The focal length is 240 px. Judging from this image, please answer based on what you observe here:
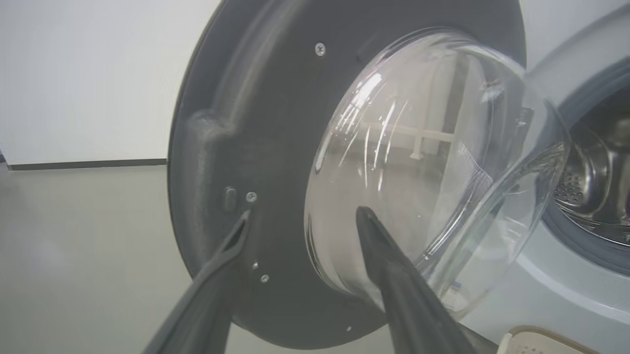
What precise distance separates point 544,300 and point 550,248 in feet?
0.354

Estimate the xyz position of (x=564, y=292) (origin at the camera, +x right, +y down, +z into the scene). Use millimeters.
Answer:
(452, 188, 416)

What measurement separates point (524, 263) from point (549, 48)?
1.217ft

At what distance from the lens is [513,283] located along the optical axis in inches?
18.50

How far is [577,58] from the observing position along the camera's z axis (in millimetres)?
311

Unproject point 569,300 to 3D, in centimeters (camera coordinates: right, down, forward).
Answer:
(46.1, 20.2, 41.4)

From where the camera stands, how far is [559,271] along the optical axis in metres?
0.420

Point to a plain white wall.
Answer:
[88,73]

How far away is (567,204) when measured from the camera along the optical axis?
39.4 centimetres

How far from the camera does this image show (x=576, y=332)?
1.373 ft

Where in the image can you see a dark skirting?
[88, 164]

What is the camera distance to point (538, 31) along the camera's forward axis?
1.054 ft

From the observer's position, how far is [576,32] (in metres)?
0.301

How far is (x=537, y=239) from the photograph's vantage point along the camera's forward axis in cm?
43.1
